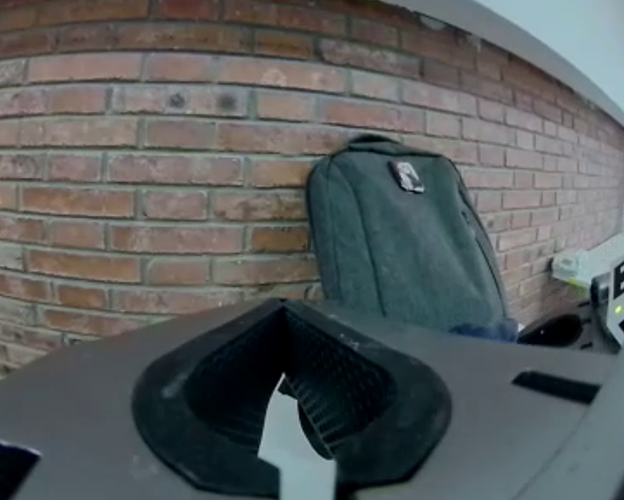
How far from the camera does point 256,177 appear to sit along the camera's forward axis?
1.352ft

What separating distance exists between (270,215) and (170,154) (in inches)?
7.79

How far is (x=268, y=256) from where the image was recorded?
462mm

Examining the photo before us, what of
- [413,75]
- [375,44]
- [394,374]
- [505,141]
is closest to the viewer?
[394,374]

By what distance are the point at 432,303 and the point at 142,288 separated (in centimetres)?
43.9

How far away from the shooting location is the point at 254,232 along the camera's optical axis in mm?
440

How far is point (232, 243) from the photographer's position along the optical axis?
0.434 m

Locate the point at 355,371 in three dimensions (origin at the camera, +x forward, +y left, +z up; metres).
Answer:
(0.081, -0.013, -0.037)

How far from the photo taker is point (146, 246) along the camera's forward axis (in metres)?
0.388

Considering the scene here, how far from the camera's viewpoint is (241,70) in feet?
1.132

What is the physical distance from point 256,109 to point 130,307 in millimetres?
418

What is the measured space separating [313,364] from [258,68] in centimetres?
43.3

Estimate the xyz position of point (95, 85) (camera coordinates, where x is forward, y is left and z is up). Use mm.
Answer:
(275, 352, 248)

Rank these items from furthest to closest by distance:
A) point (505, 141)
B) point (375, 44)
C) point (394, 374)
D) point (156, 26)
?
1. point (505, 141)
2. point (375, 44)
3. point (156, 26)
4. point (394, 374)

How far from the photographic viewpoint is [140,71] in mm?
293

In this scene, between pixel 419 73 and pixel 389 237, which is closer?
pixel 389 237

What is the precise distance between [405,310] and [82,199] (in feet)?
1.624

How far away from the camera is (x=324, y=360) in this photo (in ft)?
0.312

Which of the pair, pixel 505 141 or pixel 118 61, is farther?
pixel 505 141

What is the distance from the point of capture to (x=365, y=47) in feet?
1.304

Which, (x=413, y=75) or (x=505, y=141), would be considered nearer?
(x=413, y=75)

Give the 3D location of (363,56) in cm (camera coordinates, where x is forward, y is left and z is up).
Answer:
(40.2, -11.2, 35.7)

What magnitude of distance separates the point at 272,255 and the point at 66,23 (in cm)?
57.1
